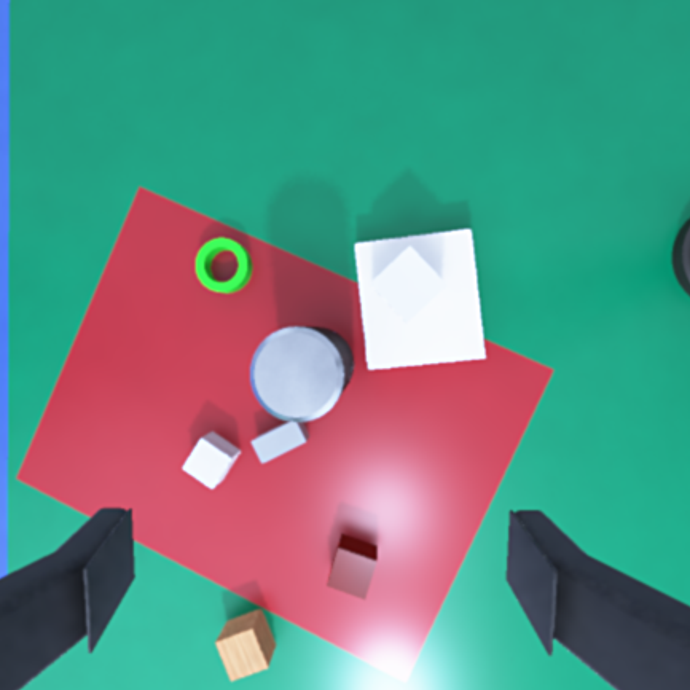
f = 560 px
The cube at pixel (246,644) is how far from the camera?
~48 centimetres
Identify the one closer to the camera: point (5,273) or the box at pixel (437,322).
the box at pixel (437,322)
Camera distance of the block at pixel (279,440)?
~49 centimetres
how far is the cube at pixel (246,644) from the box at pixel (437,322) in real life
~32 centimetres
Give me the direct distance from point (490,78) to the can at pixel (301,372).
~31 centimetres
What is the distance between the camera and point (139,458)?
~52 centimetres
i need the depth for the can at pixel (301,372)
~38 centimetres
